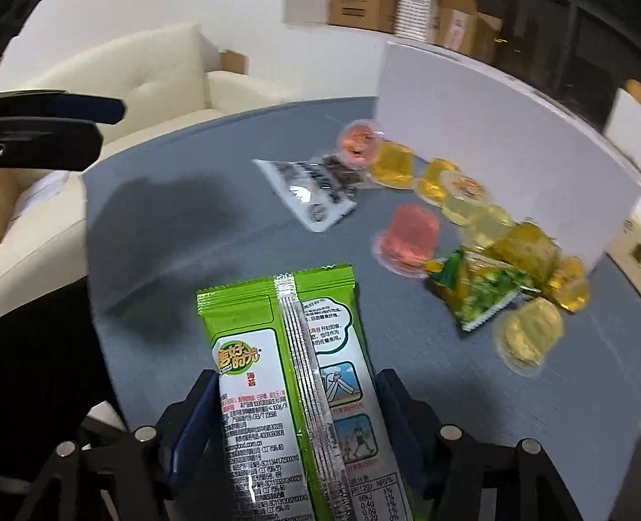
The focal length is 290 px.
What distance separates point [469, 423] from the camera?
1: 3.3 cm 2: 11.5 cm 3: 1.8 cm 4: 6.2 cm
Answer:
2
Please tell me the depth of point [246, 150] as seen from the camera.
1: 26.9 cm 2: 6.4 cm 3: 13.1 cm 4: 3.1 cm
Answer:
1
What's the camera's distance to point [60, 275]?
1: 35.2 cm 2: 100.8 cm 3: 170.4 cm 4: 59.6 cm
Answer:
4
